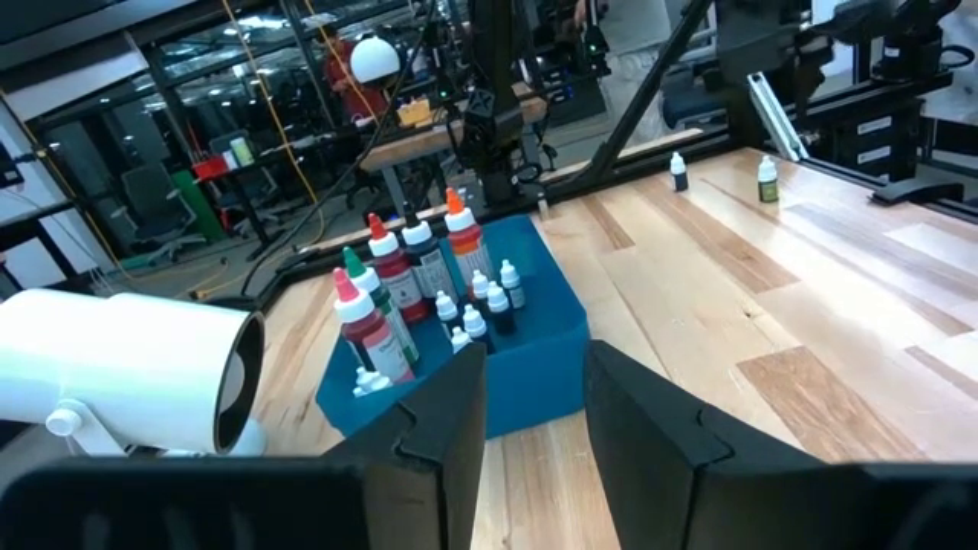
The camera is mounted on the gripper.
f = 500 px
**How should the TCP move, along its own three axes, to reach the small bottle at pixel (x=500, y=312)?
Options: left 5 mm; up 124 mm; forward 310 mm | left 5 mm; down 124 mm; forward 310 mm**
left 5 mm; down 124 mm; forward 310 mm

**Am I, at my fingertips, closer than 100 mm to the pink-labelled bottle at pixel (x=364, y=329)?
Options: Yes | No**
No

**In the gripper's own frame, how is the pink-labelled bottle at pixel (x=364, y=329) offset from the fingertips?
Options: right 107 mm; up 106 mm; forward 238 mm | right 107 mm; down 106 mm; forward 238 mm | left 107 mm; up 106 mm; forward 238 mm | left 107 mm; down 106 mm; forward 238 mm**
left 107 mm; down 106 mm; forward 238 mm

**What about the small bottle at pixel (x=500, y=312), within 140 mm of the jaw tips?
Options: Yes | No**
No

